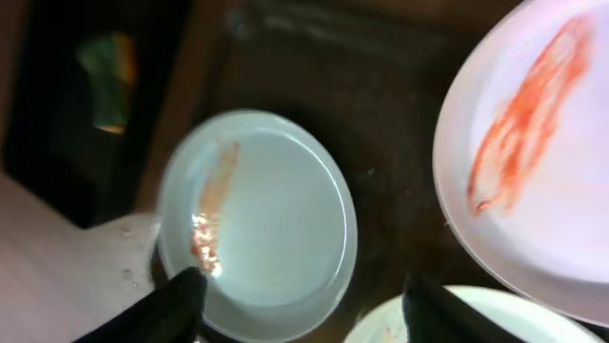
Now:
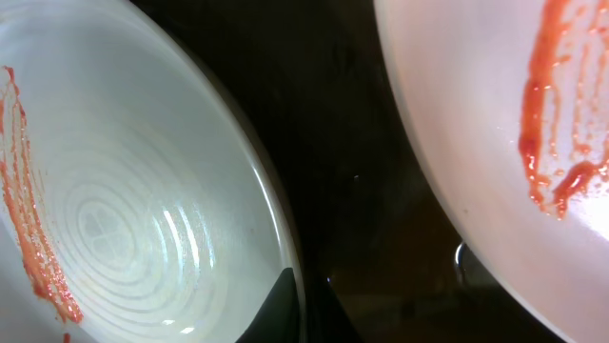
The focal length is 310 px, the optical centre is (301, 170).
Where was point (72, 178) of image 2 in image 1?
[257, 149]
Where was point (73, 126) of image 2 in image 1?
[272, 126]
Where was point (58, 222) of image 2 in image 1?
[235, 168]
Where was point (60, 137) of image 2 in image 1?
[261, 129]
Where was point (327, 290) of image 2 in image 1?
on the gripper
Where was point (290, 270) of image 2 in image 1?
on the gripper
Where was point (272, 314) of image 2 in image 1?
on the gripper
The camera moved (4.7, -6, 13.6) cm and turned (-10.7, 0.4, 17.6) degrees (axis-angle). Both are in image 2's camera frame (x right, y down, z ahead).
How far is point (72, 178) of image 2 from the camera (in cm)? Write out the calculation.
In image 1: (257, 149)
Lens distortion: small
Without the rotation = (257, 149) rotated by (10.7, -0.4, -17.6) degrees = (240, 106)
Shift in x = 240 - 72 = 168 px
Pixels from centre = 240 - 301 = -61 px
Depth = (focal length * move right - pixels from centre * move ahead) / shift = (310 * 4.7 - (-61) * 13.6) / 168 = (1457 - (-829.6)) / 168 = 2286.6 / 168 = 13.6 cm
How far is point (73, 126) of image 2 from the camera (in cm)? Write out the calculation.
In image 1: (272, 126)
Lens distortion: small
Without the rotation = (272, 126) rotated by (10.7, -0.4, -17.6) degrees = (247, 77)
Shift in x = 247 - 73 = 174 px
Pixels from centre = 247 - 301 = -54 px
Depth = (focal length * move right - pixels from centre * move ahead) / shift = (310 * 4.7 - (-54) * 13.6) / 174 = (1457 - (-734.4)) / 174 = 2191.4 / 174 = 12.6 cm
